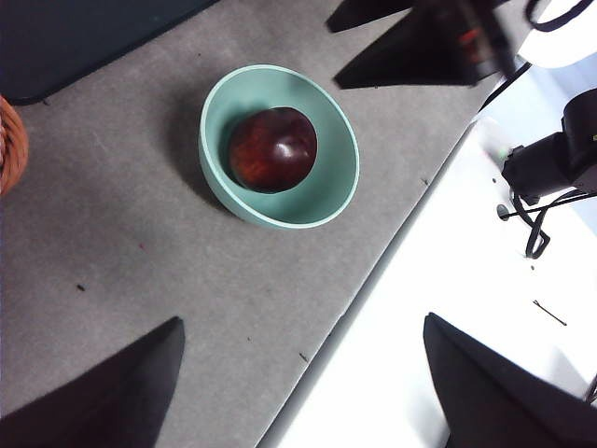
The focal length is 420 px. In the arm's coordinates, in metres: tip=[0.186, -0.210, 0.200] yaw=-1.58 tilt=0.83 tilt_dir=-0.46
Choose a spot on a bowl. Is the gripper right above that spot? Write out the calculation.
Bowl: pixel (280, 210)
Where the gripper would land: (188, 361)
Error right in the image ~ 0.057 m
Error up in the image ~ 0.112 m
Image right, in the arm's axes = (cos(yaw), sin(yaw)) = (cos(-1.58), sin(-1.58)) = (-0.009, -1.000)
Image up, in the arm's axes = (-sin(yaw), cos(yaw)) = (1.000, -0.009)
Move = error right * image right + error up * image up = 0.057 * (-0.009, -1.000) + 0.112 * (1.000, -0.009) = (0.111, -0.058) m
New position = tip + move = (0.186, -0.210) + (0.111, -0.058) = (0.297, -0.268) m
Length of the move = sqrt(0.111**2 + (-0.058)**2) = 0.125 m
Lined up (within 0.02 m)? 0.125 >= 0.02, so no
